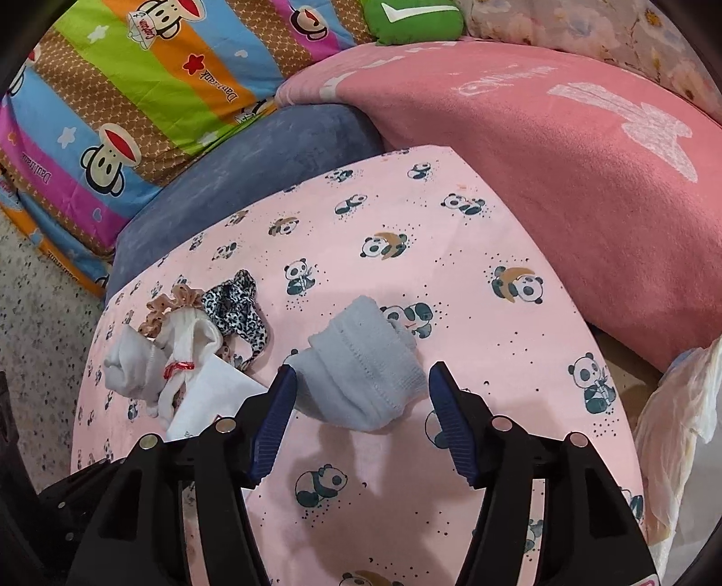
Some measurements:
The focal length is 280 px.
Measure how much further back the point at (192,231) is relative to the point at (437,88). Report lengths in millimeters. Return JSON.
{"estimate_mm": 147}
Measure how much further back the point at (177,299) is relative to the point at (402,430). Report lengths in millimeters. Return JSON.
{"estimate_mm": 59}
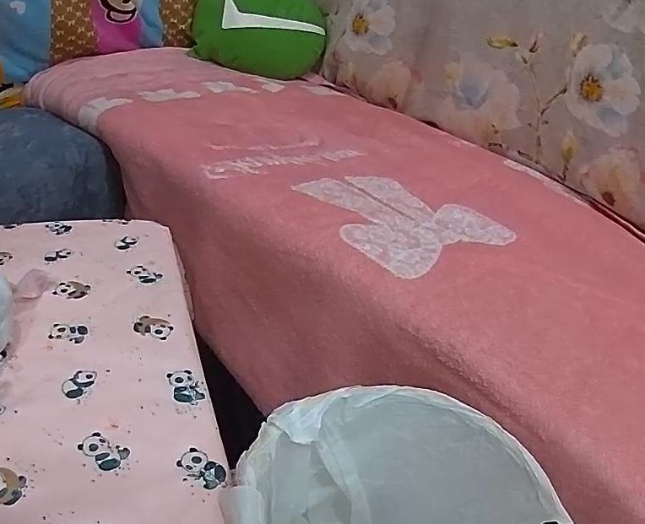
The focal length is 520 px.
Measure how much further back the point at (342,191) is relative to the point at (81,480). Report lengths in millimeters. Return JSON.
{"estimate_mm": 386}
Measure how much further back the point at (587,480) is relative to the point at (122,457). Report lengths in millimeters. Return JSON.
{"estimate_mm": 51}
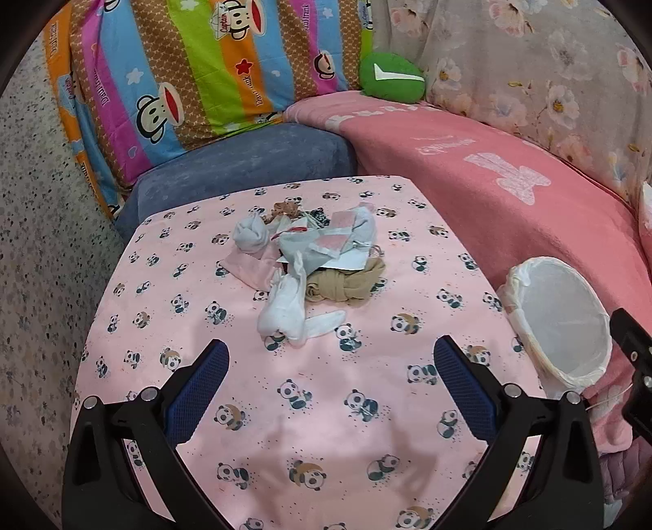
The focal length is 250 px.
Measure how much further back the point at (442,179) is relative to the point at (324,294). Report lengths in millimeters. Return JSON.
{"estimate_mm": 224}
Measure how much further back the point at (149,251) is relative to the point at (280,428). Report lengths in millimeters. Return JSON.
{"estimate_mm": 198}
